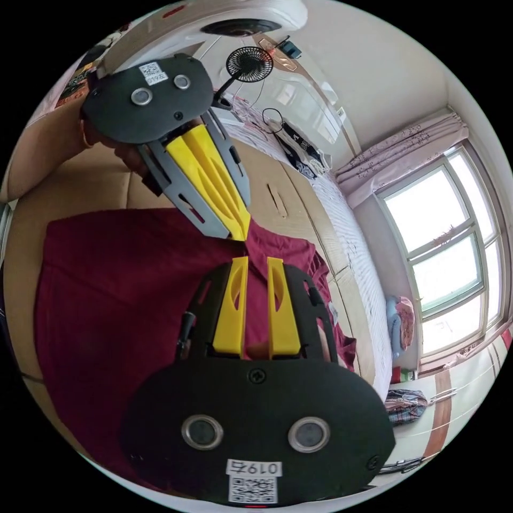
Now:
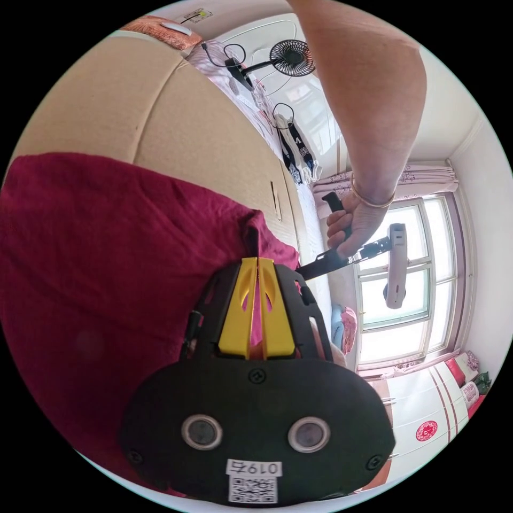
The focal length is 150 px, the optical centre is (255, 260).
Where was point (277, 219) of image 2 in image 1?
[280, 217]
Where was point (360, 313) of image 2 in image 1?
[417, 301]
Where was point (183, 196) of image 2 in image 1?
[161, 218]
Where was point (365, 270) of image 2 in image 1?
[413, 251]
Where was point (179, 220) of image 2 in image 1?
[161, 235]
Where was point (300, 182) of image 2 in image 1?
[314, 176]
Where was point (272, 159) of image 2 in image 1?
[268, 163]
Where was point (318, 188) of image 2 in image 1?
[342, 178]
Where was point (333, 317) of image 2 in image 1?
[388, 310]
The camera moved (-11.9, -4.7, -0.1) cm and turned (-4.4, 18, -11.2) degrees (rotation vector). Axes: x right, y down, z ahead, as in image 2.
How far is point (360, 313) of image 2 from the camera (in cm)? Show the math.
Same point in image 1: (417, 301)
Lens distortion: too large to triangulate
Estimated depth ~ 272.7 cm
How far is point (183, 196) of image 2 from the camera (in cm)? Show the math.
Same point in image 1: (161, 218)
Lens distortion: too large to triangulate
Estimated depth ~ 16.4 cm
